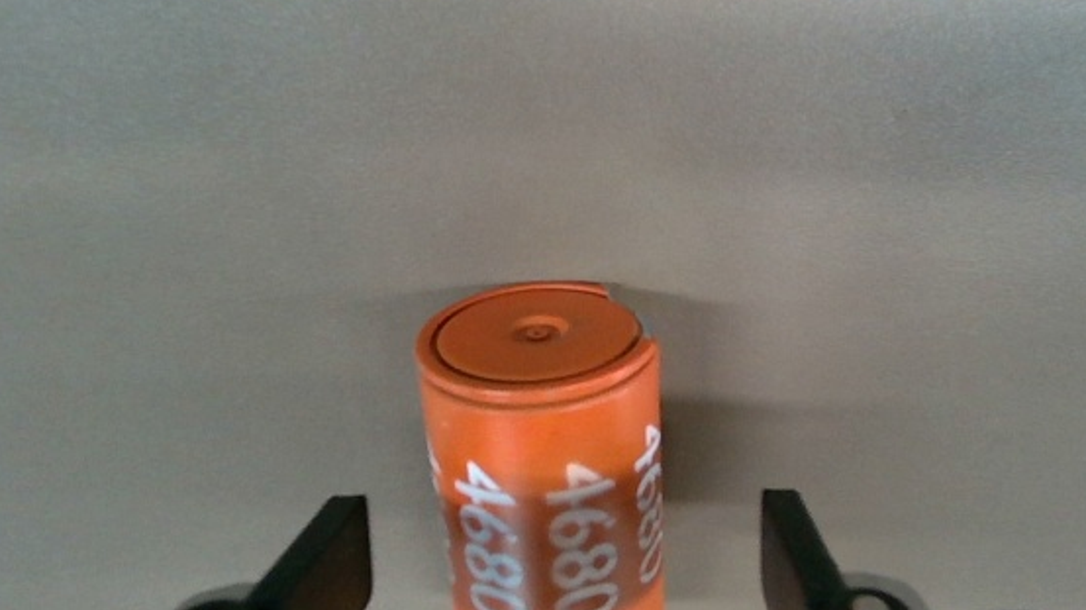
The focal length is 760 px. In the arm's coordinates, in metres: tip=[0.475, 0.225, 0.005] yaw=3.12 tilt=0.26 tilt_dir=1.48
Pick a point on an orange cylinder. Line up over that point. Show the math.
Orange cylinder: pixel (538, 373)
Spot straight below the gripper: (568, 517)
Offset right in the image ≈ -0.002 m
Offset up in the image ≈ 0.048 m
Image right, in the arm's axes = (cos(yaw), sin(yaw)) = (cos(3.12), sin(3.12)) = (-1.000, 0.022)
Image up, in the arm's axes = (-sin(yaw), cos(yaw)) = (-0.022, -1.000)
Move = offset right × image right + offset up × image up = -0.002 × (-1.000, 0.022) + 0.048 × (-0.022, -1.000) = (0.001, -0.048) m
New position = tip + move = (0.475, 0.225) + (0.001, -0.048) = (0.476, 0.177) m
Distance to move = √(0.001² + (-0.048)²) = 0.048 m
Lined up to begin with (within 0.02 m)? 0.048 ≥ 0.02, so no
